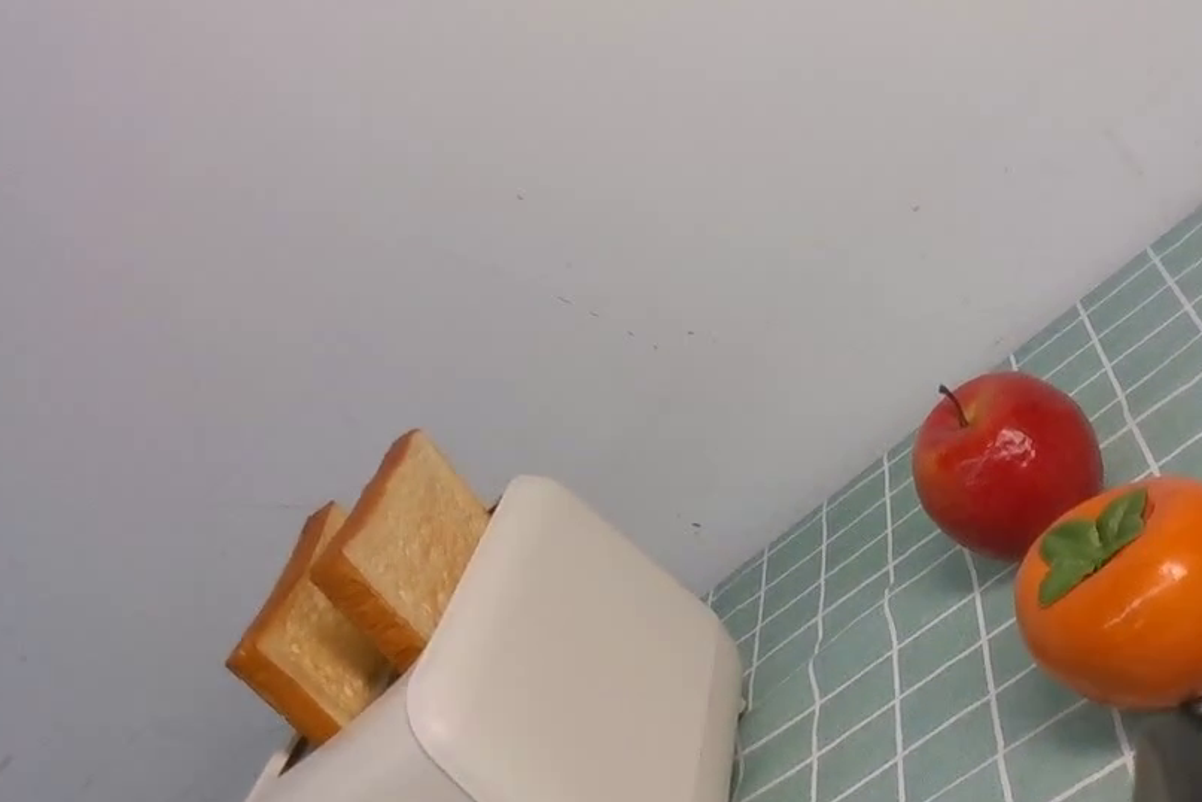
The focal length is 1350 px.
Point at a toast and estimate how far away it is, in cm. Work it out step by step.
Position in the image: (364, 580)
Edge pixels: (350, 512), (456, 584)
Span in the image = sqrt((456 - 350)**2 + (584 - 512)**2) = 128 px
True span ~ 5.3 cm
Depth = focal length * true span / span in the image = 1350 * 5.3 / 128 = 55.9 cm
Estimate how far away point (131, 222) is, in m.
0.749
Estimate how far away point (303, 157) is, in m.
0.733
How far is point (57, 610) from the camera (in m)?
0.867
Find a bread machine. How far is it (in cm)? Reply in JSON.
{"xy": [514, 774], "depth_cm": 49.3}
